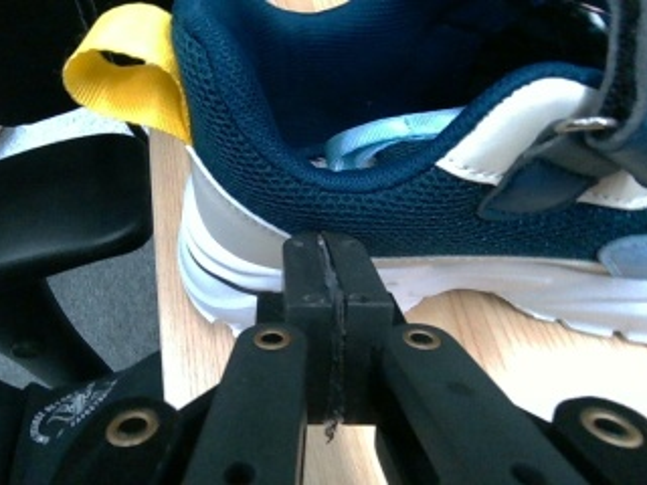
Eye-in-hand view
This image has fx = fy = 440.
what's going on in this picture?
a black gripper is right up against the side of a dark blue and white shoe with a yellow loop at its heel, sitting on a light wooden surface.
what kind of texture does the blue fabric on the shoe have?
a mesh-like weave
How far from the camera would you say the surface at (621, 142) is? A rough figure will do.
Approx. 9 cm
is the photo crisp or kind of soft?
a bit soft and grainy
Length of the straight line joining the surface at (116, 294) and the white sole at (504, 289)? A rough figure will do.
Approx. 94 cm
